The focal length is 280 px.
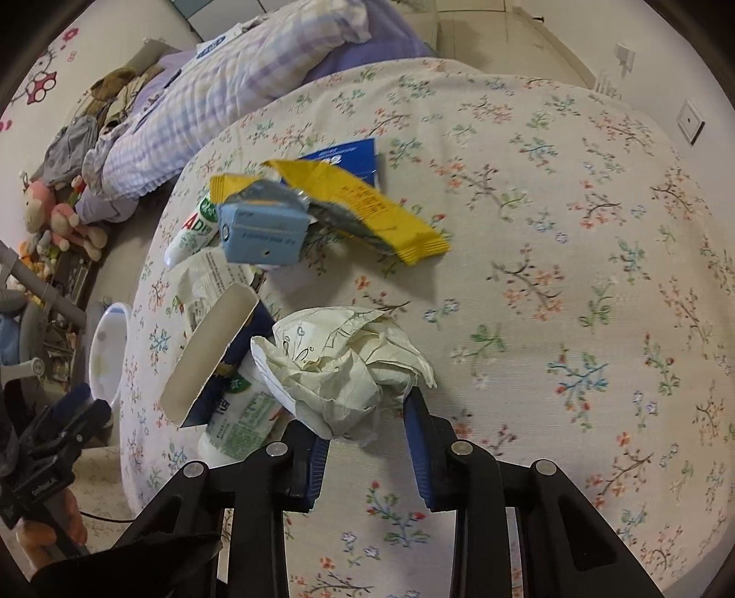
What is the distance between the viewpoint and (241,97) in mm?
318

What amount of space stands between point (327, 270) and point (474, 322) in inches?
4.34

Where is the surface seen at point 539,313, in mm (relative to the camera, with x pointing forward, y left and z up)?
(157, -108, 7)

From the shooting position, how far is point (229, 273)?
0.690 feet

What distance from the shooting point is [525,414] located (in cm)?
14.5

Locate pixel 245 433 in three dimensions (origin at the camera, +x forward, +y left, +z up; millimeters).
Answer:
(158, 79, -69)

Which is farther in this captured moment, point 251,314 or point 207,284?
point 207,284

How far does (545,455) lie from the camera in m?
0.133

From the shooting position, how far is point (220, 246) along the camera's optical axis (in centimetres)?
25.2

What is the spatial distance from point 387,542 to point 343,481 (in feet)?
0.167

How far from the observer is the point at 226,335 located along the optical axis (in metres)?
0.143

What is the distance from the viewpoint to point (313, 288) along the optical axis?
0.204 metres

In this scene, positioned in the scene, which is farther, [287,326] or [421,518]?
[421,518]

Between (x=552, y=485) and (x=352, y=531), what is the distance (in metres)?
0.144

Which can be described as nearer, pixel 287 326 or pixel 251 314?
pixel 287 326

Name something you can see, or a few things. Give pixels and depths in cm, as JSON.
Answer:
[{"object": "floral tablecloth", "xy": [551, 276], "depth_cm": 16.1}, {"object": "yellow wrapper", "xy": [368, 207], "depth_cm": 17.7}]

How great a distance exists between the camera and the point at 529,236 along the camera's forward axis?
17.2 cm

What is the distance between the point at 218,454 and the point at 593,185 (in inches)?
13.97
